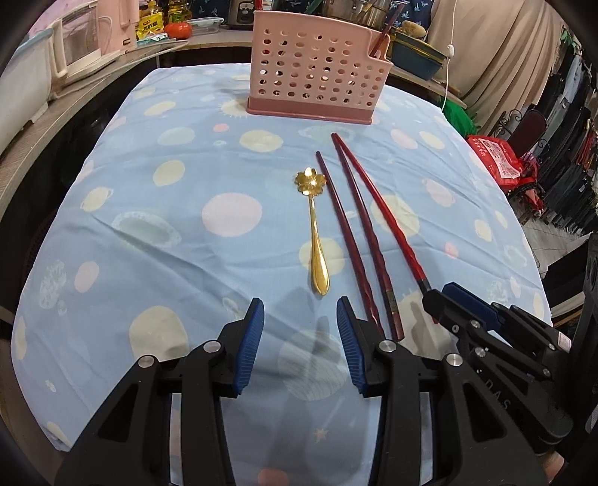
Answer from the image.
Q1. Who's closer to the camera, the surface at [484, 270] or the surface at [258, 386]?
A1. the surface at [258, 386]

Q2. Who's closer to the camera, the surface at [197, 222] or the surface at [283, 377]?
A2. the surface at [283, 377]

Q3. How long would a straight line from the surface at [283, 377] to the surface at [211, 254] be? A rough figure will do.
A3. 10 centimetres

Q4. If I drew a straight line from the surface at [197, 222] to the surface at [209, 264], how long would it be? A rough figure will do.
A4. 4 centimetres

